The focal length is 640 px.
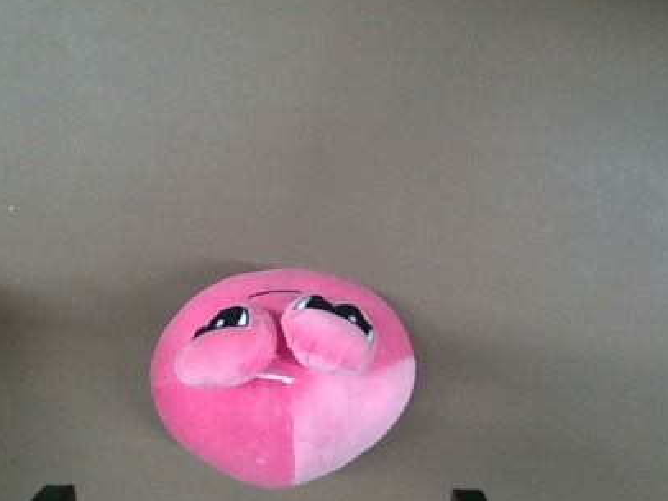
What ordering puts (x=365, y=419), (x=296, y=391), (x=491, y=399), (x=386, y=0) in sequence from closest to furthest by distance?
(x=296, y=391), (x=365, y=419), (x=386, y=0), (x=491, y=399)

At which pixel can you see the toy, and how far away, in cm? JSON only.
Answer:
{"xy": [284, 380], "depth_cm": 37.7}

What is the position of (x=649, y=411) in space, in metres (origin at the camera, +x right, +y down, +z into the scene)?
(0.268, 0.138, 0.543)

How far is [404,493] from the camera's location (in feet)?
1.774

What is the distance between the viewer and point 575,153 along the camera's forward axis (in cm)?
52.0

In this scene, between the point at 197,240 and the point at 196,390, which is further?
the point at 197,240

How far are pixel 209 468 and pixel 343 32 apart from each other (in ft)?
1.234

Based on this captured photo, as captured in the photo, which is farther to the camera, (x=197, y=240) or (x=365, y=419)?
(x=197, y=240)

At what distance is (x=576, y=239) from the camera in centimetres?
52.7

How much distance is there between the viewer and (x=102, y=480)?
52.9 centimetres

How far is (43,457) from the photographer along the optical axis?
1.723 ft

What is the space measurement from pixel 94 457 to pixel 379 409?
0.867ft

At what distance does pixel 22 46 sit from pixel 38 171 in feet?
0.320

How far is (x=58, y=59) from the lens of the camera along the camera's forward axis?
0.496 metres

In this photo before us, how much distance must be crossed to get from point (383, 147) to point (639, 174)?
0.210 m

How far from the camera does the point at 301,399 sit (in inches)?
15.05

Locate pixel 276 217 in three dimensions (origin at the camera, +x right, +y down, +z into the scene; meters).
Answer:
(-0.047, -0.026, 0.515)

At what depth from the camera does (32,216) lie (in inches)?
19.94
